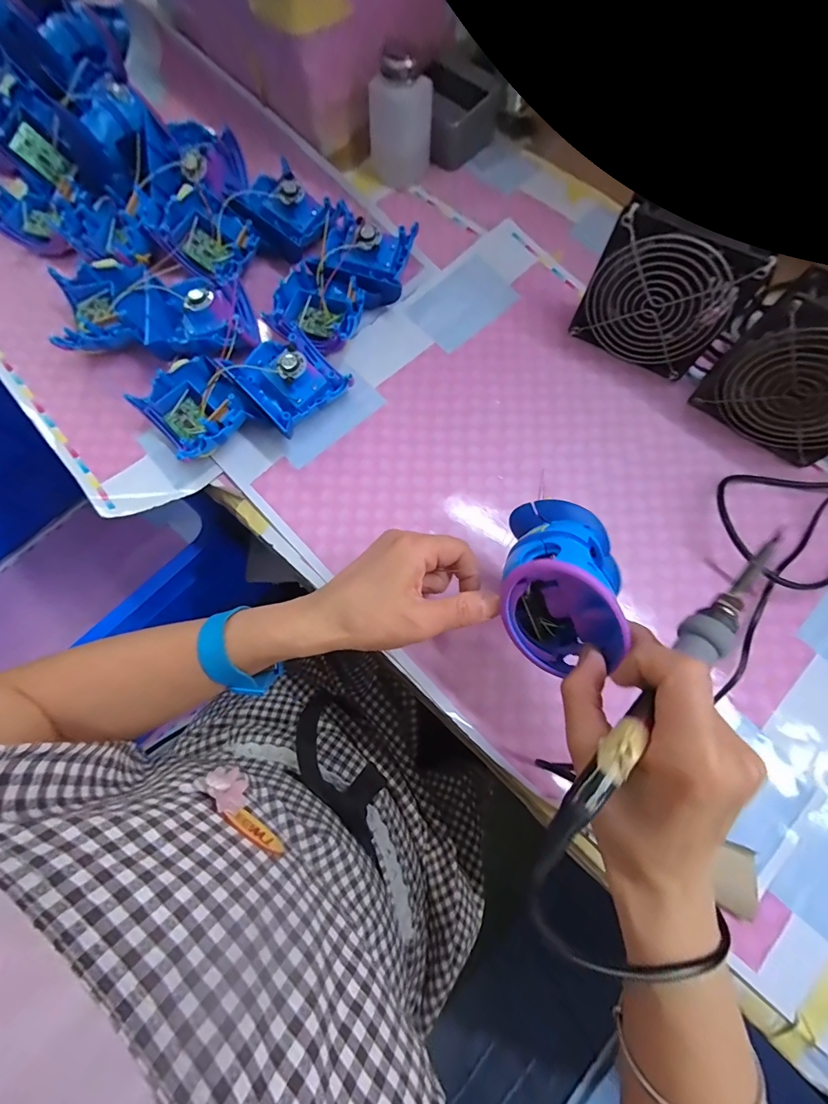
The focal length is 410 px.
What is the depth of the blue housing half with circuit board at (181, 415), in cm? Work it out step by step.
Edges: (159, 372), (223, 444)
True size: about 8.6 cm
Apparent size = sqrt((223 - 159)^2 + (444 - 372)^2) = 96 px
Distance = focal length * true size / apparent size = 410 * 8.6 / 96 = 36.7 cm
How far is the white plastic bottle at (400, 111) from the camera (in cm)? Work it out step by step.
Edges: (400, 52), (400, 190)
True size: about 14.9 cm
Apparent size = 190 - 52 = 138 px
Distance = focal length * true size / apparent size = 410 * 14.9 / 138 = 44.3 cm
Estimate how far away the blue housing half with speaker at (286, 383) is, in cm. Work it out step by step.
Edges: (260, 342), (319, 409)
True size: about 8.2 cm
Apparent size = sqrt((319 - 260)^2 + (409 - 342)^2) = 89 px
Distance = focal length * true size / apparent size = 410 * 8.2 / 89 = 37.8 cm
